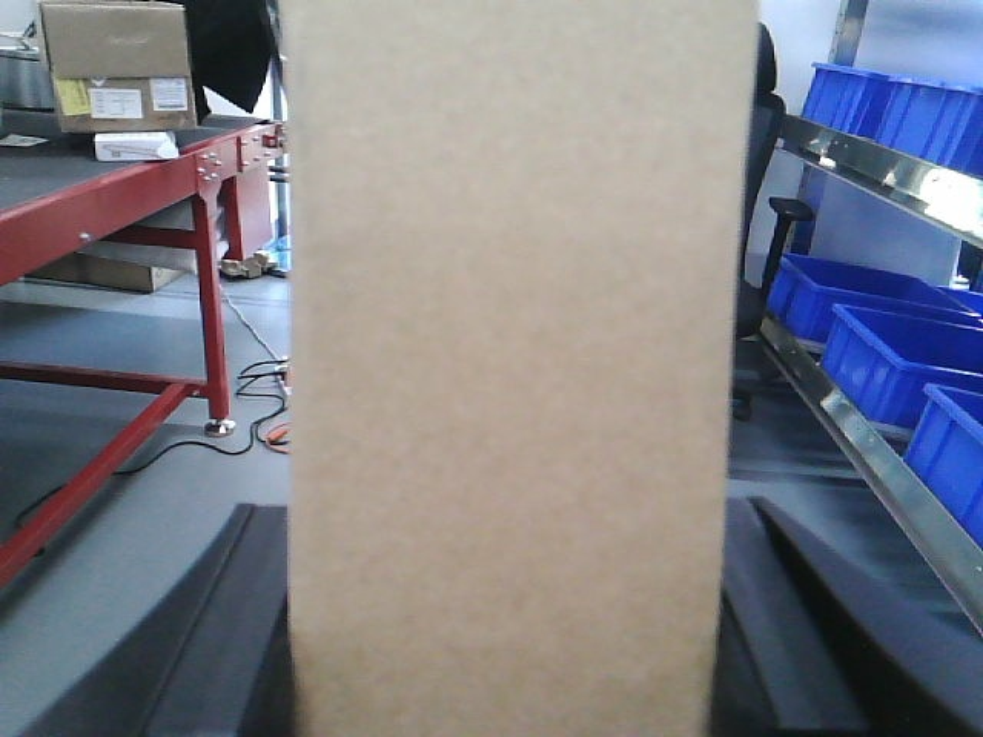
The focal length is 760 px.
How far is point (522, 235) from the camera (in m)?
0.076
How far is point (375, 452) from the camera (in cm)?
7.8
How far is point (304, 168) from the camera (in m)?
0.075
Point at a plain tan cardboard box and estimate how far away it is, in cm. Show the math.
Position in the image: (516, 309)
Edges: (295, 368), (730, 368)
Size in the image = 730 - 295 = 435 px
Physical size: about 4.4 cm
Distance from the camera = focal length * physical size / size in the image = 760 * 4.4 / 435 = 7.7 cm
